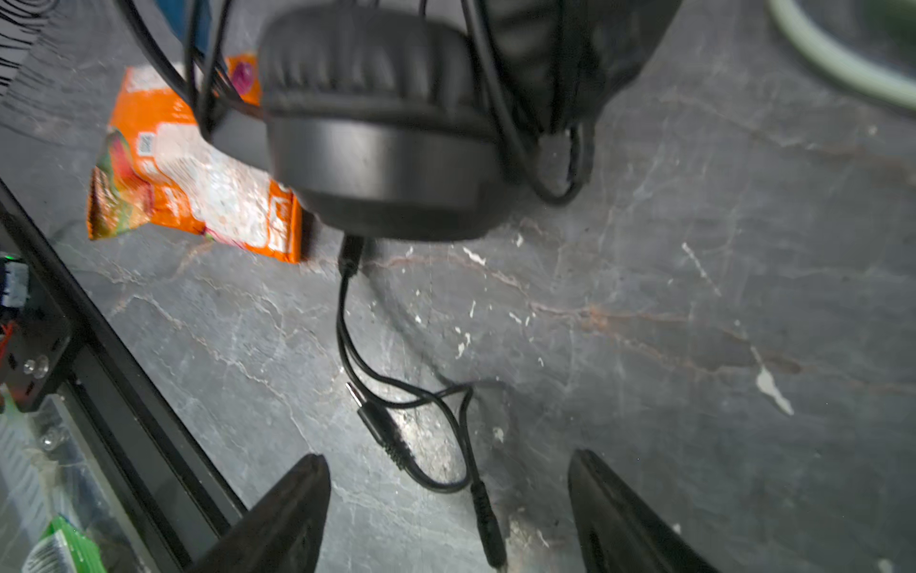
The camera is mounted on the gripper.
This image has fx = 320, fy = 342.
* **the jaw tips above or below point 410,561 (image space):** above
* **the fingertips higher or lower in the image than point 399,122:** lower
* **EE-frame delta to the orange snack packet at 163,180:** left 16.4 cm / up 5.4 cm / forward 13.3 cm
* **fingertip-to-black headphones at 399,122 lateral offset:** left 1.1 cm
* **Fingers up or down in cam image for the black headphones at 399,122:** up
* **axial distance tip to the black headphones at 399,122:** 2.5 cm
